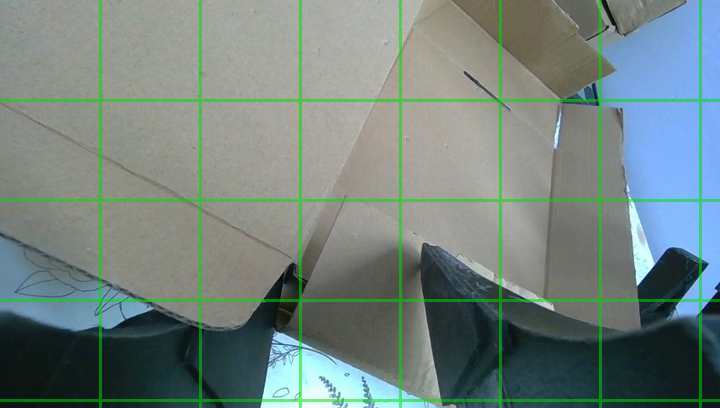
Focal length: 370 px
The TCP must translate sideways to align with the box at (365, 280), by 0.4 cm to the right.
